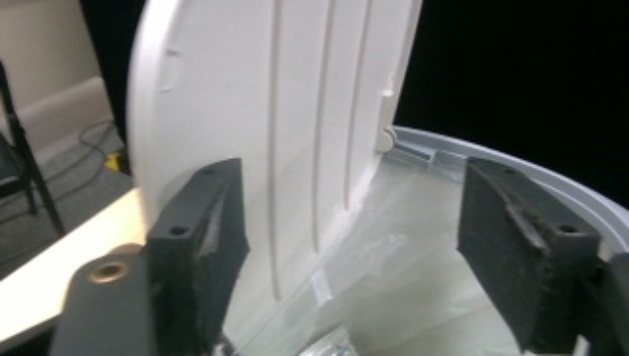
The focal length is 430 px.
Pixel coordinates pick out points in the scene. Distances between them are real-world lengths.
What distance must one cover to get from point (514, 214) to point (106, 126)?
2.04 meters

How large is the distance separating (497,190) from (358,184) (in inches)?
5.75

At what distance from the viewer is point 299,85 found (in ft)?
0.44

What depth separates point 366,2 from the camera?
0.516 ft

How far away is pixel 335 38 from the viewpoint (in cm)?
14.5

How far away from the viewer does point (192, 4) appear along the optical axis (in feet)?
0.27

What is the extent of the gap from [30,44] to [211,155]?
171.6 cm

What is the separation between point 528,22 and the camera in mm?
840

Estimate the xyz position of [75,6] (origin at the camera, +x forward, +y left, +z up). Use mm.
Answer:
(1519, 877, 627)

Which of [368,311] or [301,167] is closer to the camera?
[301,167]

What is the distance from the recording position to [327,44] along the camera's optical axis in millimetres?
142

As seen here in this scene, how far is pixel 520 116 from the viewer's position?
37.24 inches

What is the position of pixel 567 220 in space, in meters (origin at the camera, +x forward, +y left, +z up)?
(0.075, -0.045, -0.007)

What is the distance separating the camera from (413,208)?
0.26 m

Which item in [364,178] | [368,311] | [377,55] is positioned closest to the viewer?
[377,55]

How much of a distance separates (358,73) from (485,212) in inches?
3.97

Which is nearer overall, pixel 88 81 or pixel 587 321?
pixel 587 321

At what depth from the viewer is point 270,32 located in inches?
4.32

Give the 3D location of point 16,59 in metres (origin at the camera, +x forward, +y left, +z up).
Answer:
(1.414, 1.013, 0.402)

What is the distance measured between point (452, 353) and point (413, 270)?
0.07 metres

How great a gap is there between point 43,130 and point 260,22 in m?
1.83

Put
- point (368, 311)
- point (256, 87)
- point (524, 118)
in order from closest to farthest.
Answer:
point (256, 87), point (368, 311), point (524, 118)

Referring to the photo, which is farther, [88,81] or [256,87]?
[88,81]
